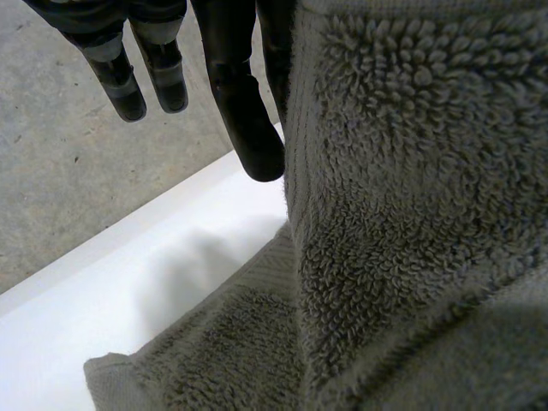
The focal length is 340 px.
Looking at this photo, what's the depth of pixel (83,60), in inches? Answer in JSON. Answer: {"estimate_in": 17.4}
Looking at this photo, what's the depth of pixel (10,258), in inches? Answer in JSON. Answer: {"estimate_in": 16.6}
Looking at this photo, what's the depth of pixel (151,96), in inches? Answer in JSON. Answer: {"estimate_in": 19.3}
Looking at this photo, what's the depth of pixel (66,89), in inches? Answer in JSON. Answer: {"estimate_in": 17.2}
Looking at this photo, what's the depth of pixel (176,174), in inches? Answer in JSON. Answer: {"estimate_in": 20.4}
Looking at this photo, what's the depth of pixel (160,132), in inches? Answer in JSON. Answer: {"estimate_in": 19.8}
